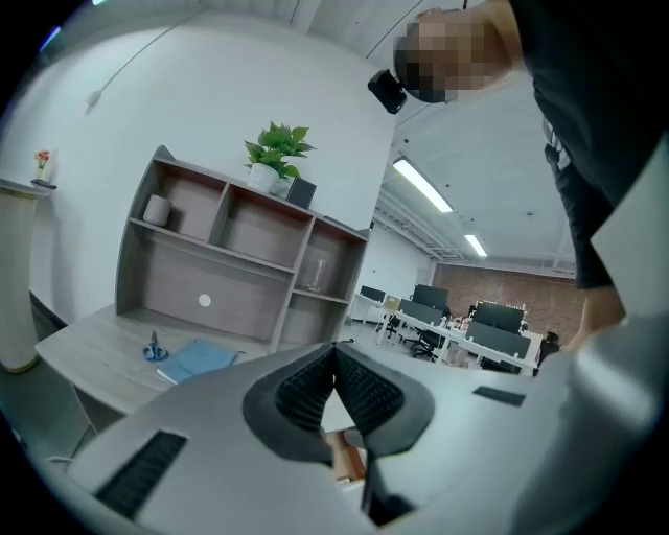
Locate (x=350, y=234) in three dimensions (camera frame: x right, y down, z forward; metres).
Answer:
(0.075, -0.132, 0.630)

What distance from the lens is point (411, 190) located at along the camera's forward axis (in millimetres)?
2402

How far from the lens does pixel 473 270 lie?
3.799 metres

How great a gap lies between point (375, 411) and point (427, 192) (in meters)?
2.329

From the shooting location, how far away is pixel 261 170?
1.518 ft

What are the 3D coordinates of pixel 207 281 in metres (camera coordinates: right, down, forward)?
(-0.489, 0.058, 0.523)

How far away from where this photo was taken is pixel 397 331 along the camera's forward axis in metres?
3.212

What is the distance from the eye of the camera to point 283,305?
1.775 feet

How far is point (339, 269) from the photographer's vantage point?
75.9 centimetres

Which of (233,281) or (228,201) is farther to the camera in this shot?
(233,281)

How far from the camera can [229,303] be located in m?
0.566

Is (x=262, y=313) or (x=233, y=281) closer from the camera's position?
(x=233, y=281)

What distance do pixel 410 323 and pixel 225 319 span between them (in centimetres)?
256.6

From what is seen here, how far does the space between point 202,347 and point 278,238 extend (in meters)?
0.488

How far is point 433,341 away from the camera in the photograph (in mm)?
2365

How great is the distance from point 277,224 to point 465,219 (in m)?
3.598

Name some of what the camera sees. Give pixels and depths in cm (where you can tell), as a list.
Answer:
- blue notebook (195,359)
- potted plant (277,153): 45.2 cm

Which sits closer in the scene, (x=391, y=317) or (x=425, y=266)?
(x=391, y=317)
